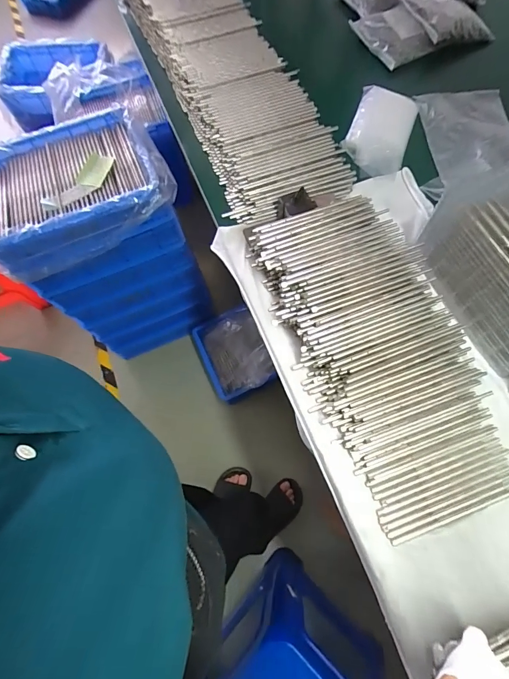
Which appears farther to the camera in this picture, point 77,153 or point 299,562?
point 299,562

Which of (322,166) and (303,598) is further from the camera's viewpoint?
(303,598)

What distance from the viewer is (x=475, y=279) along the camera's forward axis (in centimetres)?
54.1

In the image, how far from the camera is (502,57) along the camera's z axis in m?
0.90

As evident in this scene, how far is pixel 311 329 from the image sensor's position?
56.0cm

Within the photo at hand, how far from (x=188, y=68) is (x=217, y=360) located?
0.83 m

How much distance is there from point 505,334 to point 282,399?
2.769ft

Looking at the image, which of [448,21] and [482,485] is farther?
[448,21]

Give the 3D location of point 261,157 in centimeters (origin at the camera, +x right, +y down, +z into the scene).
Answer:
(1.6, -37.4, 73.8)

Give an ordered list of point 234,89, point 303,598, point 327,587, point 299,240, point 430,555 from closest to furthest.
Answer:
point 430,555 → point 299,240 → point 234,89 → point 303,598 → point 327,587

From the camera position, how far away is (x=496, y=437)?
1.738ft

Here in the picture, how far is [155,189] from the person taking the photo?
0.82 metres

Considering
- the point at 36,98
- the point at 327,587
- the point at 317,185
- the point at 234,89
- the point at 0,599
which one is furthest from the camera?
the point at 36,98

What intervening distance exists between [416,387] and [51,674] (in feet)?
1.67

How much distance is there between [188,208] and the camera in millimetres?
1592

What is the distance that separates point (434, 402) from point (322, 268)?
0.27 metres

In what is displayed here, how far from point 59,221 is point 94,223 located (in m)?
0.07

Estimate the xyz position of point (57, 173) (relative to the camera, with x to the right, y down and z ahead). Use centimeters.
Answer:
(-46.3, -39.2, 88.6)

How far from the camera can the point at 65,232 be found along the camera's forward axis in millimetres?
817

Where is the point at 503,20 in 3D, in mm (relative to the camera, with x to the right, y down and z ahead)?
(653, -834, 891)

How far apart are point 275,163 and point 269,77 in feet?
0.80

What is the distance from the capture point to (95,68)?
140.2cm

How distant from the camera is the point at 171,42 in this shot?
34.14 inches
